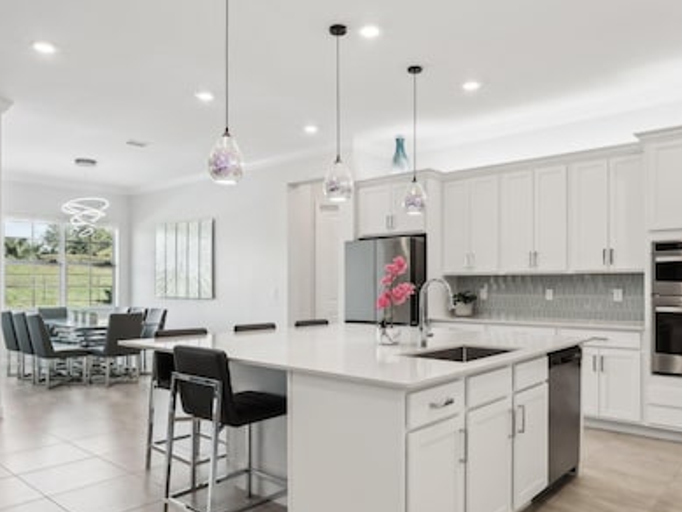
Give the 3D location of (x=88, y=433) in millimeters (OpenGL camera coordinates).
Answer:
(-2004, -1414, -4360)

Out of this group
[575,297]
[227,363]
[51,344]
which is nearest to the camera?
[227,363]

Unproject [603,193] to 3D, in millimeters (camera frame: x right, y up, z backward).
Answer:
(2214, 520, -4734)

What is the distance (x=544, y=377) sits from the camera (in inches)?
118

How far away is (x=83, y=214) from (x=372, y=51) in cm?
575

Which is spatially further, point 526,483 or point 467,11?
point 467,11

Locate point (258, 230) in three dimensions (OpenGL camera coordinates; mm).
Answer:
(-1088, 330, -7350)

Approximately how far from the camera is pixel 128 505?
2949 millimetres

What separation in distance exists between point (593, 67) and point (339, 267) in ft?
10.5

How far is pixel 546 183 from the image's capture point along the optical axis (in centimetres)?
504

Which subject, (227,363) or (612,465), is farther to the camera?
(612,465)

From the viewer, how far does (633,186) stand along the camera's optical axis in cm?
458

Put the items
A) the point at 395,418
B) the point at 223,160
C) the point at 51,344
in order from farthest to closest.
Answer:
1. the point at 51,344
2. the point at 223,160
3. the point at 395,418

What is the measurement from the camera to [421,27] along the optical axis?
3.59 meters

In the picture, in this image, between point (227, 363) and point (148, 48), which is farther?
point (148, 48)

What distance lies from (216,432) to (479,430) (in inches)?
45.8

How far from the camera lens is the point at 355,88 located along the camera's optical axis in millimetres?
4683

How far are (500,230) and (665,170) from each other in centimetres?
147

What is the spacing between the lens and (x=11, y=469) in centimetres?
353

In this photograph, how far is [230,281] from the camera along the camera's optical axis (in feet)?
25.4

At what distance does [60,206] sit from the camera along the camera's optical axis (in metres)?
8.64

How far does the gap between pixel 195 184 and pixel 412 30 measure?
5.40 meters

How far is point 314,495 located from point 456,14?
282 centimetres
